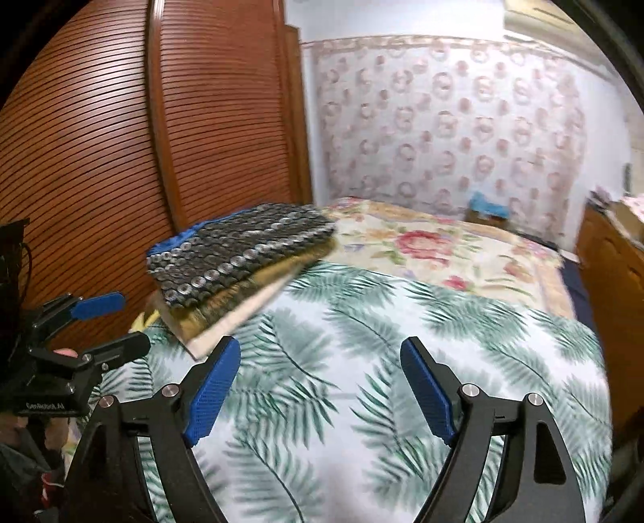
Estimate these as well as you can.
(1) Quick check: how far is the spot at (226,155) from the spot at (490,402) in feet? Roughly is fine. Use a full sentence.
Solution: The spot at (490,402) lies at a distance from the spot at (226,155) of about 4 feet.
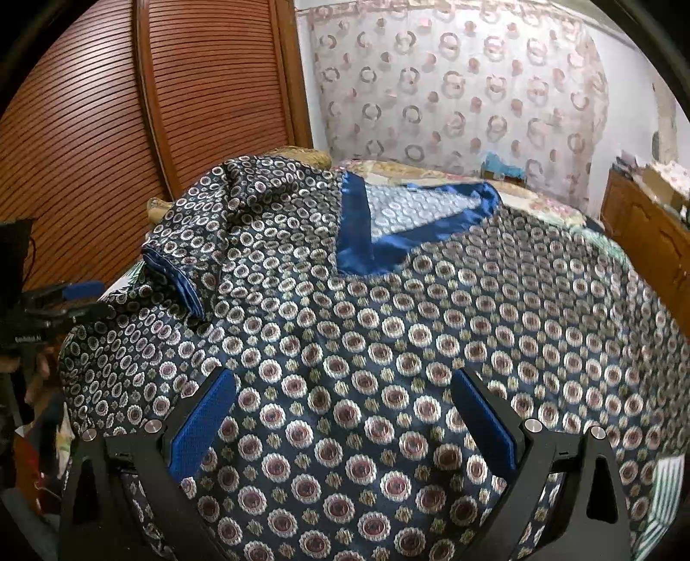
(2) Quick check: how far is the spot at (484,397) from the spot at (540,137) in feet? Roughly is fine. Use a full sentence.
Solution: The spot at (540,137) lies at a distance from the spot at (484,397) of about 7 feet.
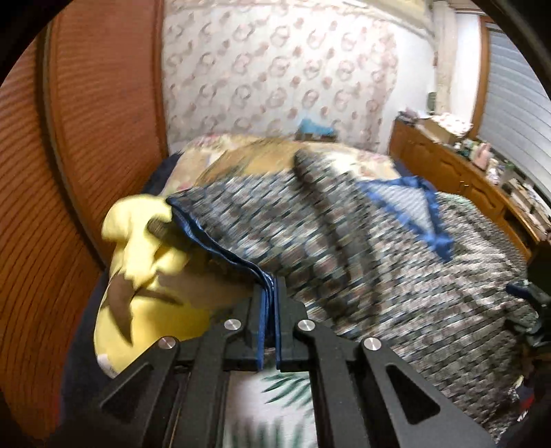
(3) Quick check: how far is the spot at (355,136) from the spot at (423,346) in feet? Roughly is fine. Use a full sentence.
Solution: The spot at (423,346) lies at a distance from the spot at (355,136) of about 7 feet.
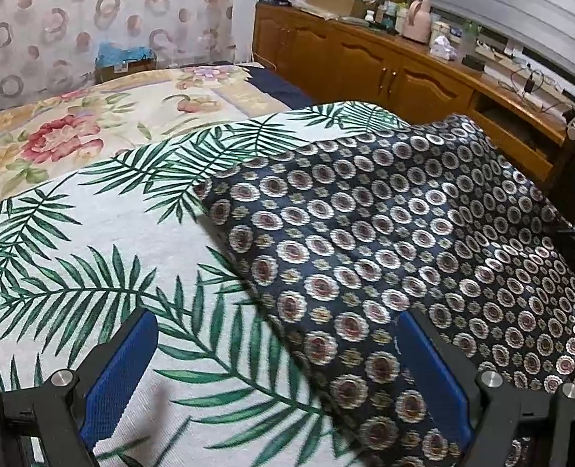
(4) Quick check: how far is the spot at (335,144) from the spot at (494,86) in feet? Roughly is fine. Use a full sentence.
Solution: The spot at (494,86) lies at a distance from the spot at (335,144) of about 4 feet.
